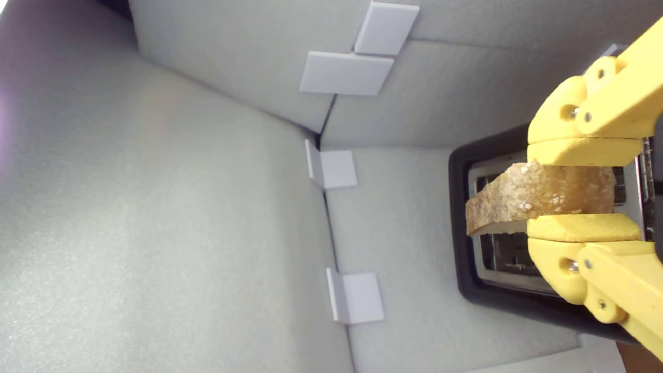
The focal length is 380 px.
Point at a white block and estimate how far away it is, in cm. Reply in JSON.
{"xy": [344, 74], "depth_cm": 56.4}
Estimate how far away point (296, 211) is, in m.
0.56
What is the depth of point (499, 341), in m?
0.61
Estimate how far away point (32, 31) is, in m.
0.38
